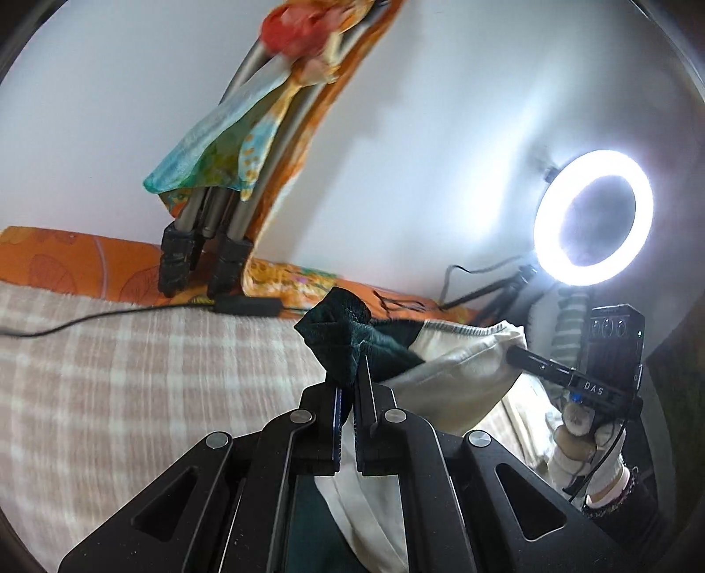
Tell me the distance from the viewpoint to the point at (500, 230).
It's about 385 mm away.

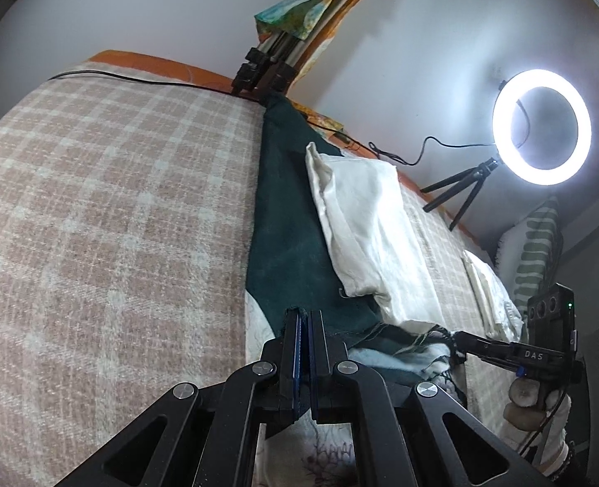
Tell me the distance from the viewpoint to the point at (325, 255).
It's about 209 mm away.

